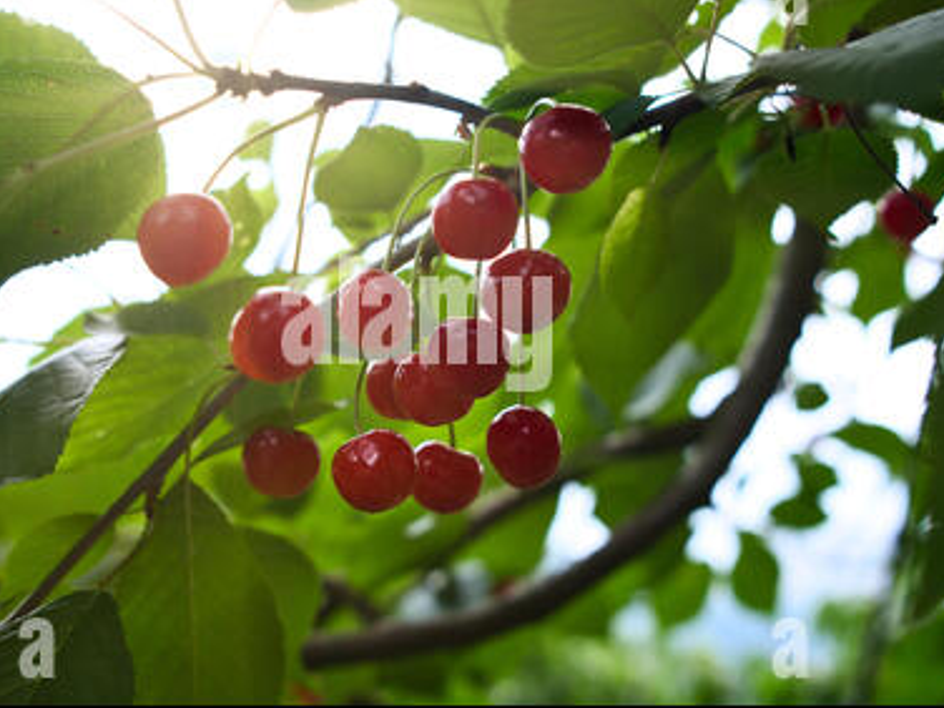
- how far away is the red cherry at [184, 237] from the camera in this shot
Report lengths in meters.
- Looks like 0.309 m.
- Calculate the distance from the cluster of red cherries at [385, 322] to the thick tree branch at [646, 520]. Report lengths in meters.
- They're about 0.251 m apart.
- how far is pixel [563, 3] from the red cherry at [184, 237] in real life
Report lengths in meters.
- Close to 0.093 m.
- Distance between pixel [533, 508] and pixel [375, 151] please
Report lengths in meters.
- Roughly 0.318 m.
- From the camera's point of view, is the cluster of red cherries at [385, 322] or the thick tree branch at [646, 520] farther away?
- The thick tree branch, I'd say.
- From the camera, how far is pixel [533, 508] in meters?
- 0.641 m, roughly.
- Pixel [563, 3] — depth in meters?
- Somewhere near 0.293 m.
- How far away does pixel [375, 151] sit from the point where this was shot in meters?
- The depth is 0.352 m.
